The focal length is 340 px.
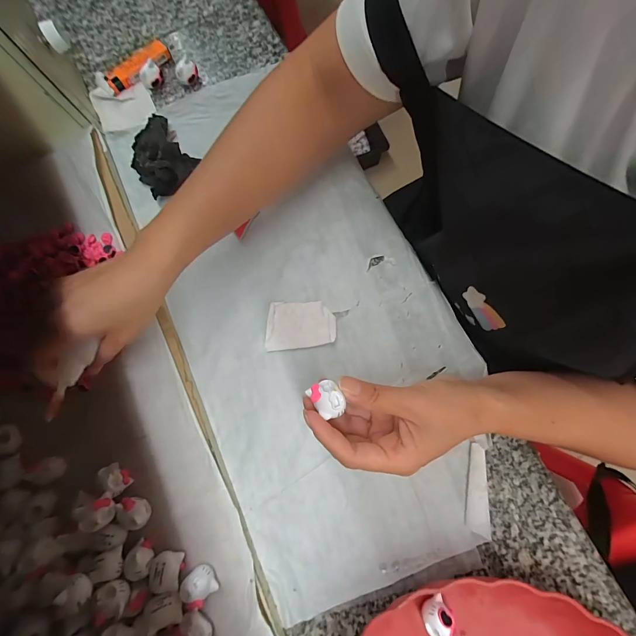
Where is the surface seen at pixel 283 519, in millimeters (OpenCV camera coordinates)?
(-29, 168, 282)

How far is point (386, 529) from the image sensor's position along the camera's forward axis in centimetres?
27.4

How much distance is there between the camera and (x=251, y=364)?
1.033 feet

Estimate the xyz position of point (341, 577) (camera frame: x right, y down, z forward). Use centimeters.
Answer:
(1.9, 20.4, 26.7)

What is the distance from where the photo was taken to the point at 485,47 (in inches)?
8.10

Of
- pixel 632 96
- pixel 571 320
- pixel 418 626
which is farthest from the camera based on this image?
pixel 418 626

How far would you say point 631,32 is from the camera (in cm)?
15.6

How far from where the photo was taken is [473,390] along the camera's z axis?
0.775ft

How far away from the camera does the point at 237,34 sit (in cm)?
40.7

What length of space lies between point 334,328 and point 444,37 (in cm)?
21.7

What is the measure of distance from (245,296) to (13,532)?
0.262 meters

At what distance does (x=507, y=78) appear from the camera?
0.668ft

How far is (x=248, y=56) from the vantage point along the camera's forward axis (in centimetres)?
39.9

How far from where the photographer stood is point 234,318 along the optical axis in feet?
1.058

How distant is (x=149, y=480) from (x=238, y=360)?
0.122 m

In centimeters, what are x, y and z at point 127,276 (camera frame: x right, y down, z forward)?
(-13.9, -3.0, 24.8)

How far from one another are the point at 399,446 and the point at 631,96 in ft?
0.727

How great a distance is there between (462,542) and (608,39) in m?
0.329

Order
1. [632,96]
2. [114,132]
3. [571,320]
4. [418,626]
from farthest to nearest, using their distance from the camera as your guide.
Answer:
[114,132], [418,626], [571,320], [632,96]

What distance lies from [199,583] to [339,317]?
9.11 inches

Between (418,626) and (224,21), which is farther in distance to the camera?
(224,21)

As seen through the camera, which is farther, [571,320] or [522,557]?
[522,557]

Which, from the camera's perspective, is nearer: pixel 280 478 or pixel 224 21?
pixel 280 478
